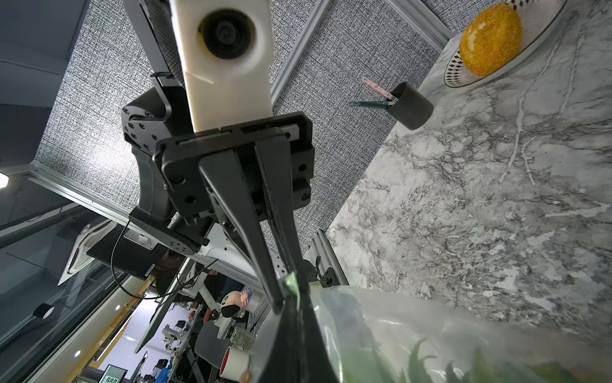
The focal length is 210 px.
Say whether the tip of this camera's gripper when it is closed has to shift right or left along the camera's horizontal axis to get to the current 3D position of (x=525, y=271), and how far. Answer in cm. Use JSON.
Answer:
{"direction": "right", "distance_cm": 27.4}

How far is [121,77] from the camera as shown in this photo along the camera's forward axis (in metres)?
0.66

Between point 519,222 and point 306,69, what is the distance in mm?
654

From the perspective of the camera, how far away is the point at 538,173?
29.5 cm

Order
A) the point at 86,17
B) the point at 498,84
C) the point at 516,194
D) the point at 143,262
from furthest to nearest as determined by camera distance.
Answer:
1. the point at 143,262
2. the point at 86,17
3. the point at 498,84
4. the point at 516,194

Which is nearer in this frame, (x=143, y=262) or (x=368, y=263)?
(x=368, y=263)

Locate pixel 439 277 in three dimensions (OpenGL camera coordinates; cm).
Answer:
(22.9, -13.8, -34.6)

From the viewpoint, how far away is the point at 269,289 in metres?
0.10

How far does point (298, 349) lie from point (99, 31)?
935 millimetres

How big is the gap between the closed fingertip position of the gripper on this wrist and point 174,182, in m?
0.09

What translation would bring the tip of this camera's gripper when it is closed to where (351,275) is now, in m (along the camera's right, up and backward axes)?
(0.135, -0.162, -0.448)

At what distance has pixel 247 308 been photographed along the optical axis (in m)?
1.03

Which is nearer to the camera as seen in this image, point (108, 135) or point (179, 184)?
point (179, 184)

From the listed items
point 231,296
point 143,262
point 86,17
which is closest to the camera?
point 86,17

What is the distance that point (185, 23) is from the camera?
70 millimetres

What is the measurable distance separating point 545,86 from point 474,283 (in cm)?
31.7

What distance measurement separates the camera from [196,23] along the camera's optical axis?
0.07m

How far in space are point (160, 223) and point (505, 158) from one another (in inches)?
23.09

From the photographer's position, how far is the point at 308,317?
0.255 ft

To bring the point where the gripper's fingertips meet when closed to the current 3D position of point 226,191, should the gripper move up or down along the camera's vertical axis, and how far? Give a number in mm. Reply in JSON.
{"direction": "up", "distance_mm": 48}

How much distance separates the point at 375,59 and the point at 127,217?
1.00 m

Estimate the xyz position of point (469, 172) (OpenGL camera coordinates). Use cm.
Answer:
(31.3, 2.3, -39.1)

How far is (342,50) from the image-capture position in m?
0.72

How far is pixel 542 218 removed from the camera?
26.8 centimetres

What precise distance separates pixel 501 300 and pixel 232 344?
0.92 metres

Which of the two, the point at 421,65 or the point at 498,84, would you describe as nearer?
the point at 498,84

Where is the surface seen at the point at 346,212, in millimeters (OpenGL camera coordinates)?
(164, -85, -730)
